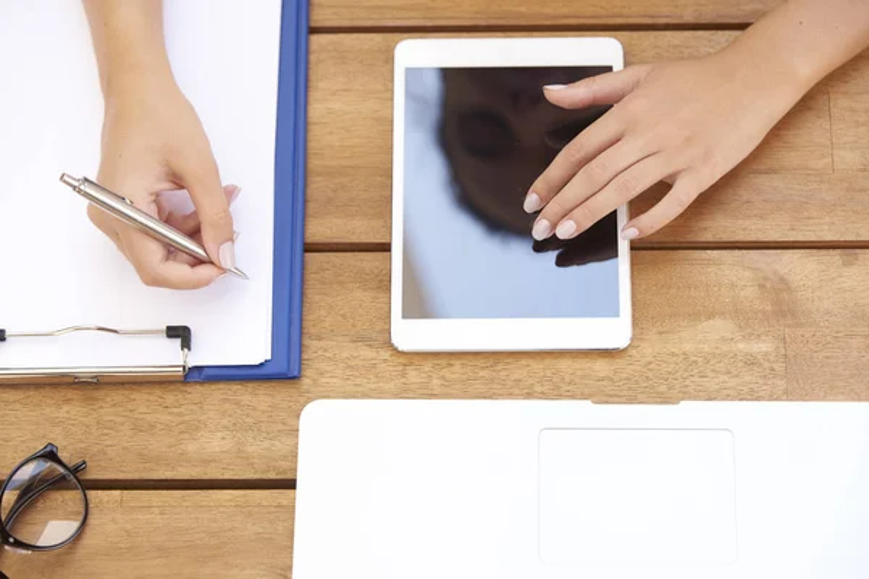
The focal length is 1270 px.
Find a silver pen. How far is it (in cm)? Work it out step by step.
Position in the image: (139, 219)
Endpoints: (61, 175), (248, 278)
Apparent size = sqrt((248 - 61)**2 + (278 - 175)**2) = 213 px
True size ~ 12.9 cm
Depth = focal length * true size / apparent size = 1270 * 12.9 / 213 = 76.9 cm
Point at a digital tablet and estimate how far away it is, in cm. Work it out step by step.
Position in the image: (484, 197)
Endpoints: (475, 41), (516, 348)
Apparent size = sqrt((516 - 475)**2 + (348 - 41)**2) = 310 px
True size ~ 20.1 cm
Depth = focal length * true size / apparent size = 1270 * 20.1 / 310 = 82.3 cm
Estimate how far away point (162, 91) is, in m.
0.81
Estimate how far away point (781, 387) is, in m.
0.81
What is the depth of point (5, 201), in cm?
84.2
